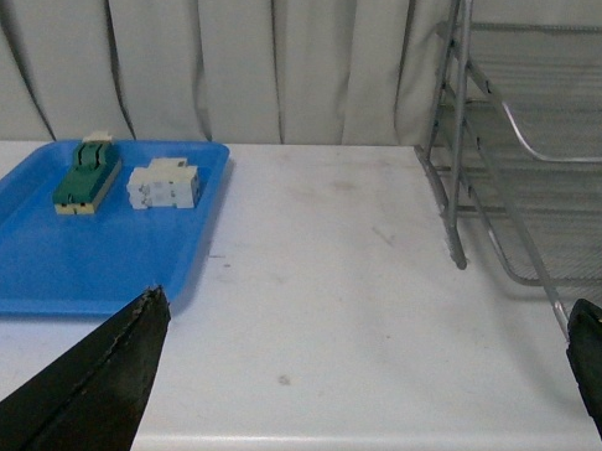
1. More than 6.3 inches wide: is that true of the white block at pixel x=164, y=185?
Nope
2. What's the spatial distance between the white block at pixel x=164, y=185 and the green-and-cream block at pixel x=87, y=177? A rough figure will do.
4 inches
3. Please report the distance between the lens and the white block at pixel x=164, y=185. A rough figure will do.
23 inches
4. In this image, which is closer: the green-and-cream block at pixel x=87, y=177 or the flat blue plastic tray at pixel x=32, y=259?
The flat blue plastic tray
